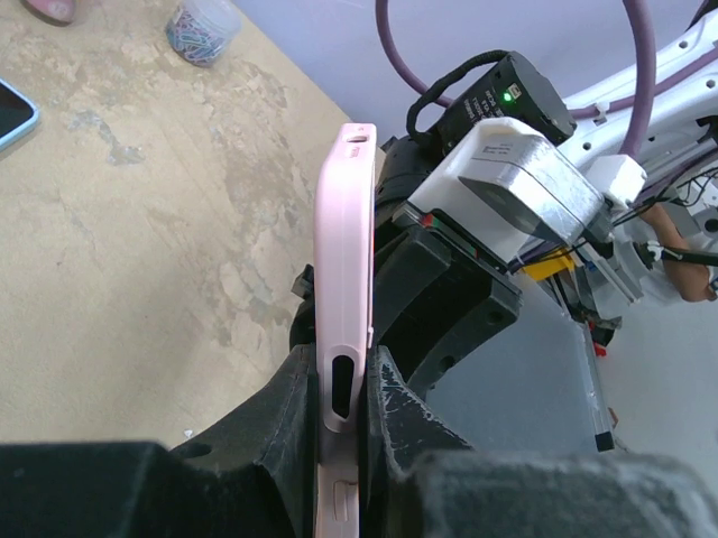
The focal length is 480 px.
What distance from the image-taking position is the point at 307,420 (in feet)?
0.319

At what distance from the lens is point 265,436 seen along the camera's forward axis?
0.079 metres

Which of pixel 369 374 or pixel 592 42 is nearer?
pixel 369 374

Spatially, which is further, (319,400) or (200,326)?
(200,326)

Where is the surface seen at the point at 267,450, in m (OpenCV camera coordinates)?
(-0.014, 0.027, 0.072)

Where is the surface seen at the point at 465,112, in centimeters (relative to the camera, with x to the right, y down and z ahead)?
(5.7, -8.4, 25.7)

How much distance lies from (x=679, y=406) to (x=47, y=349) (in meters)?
2.982

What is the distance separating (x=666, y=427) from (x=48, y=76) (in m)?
2.977

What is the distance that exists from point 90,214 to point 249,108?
0.843ft

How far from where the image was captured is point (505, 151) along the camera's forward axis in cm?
18.5

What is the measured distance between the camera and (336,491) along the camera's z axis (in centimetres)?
12.3

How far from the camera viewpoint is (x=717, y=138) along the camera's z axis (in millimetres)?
384

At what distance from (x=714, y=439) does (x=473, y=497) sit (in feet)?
9.801

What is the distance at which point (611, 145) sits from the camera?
32.4cm

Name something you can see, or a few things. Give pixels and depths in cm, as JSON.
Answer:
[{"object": "pink phone case", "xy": [344, 246], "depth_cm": 10.7}]

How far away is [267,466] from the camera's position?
0.202 ft

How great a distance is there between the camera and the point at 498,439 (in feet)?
1.857

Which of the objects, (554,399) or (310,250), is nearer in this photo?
(310,250)
